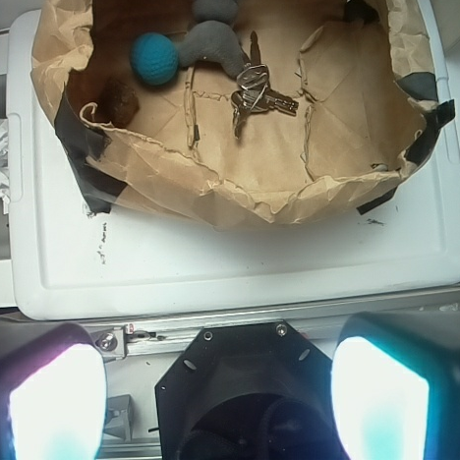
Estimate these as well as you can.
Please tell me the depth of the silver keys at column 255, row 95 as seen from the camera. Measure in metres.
0.284 metres.

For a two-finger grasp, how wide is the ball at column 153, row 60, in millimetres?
38 millimetres.

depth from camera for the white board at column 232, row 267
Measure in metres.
0.279 metres.

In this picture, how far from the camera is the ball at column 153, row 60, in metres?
0.255 metres.

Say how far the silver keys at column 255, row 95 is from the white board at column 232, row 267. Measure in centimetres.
15.2 centimetres.

